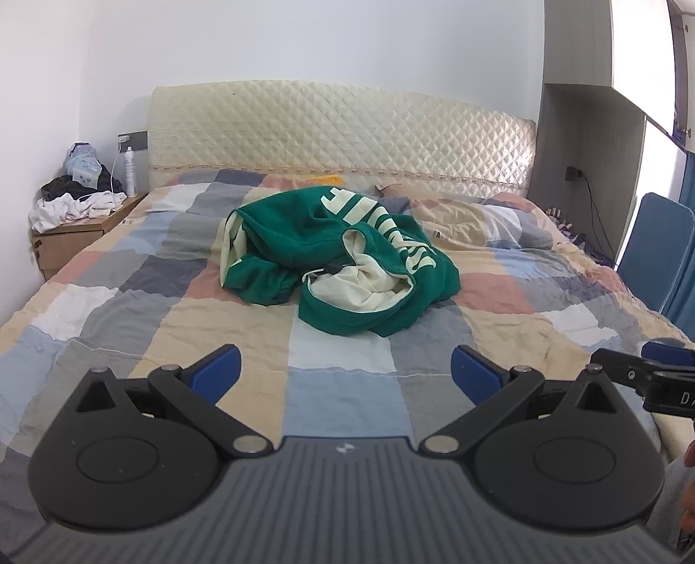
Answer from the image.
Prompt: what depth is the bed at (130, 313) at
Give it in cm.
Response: Depth: 57cm.

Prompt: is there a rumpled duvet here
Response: Yes

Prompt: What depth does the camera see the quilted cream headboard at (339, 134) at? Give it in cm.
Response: Maybe 126cm.

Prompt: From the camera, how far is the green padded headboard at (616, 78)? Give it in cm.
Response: I'd need a view that shows the green padded headboard, and this one doesn't.

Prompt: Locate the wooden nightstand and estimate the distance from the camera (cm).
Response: (73, 234), 92cm

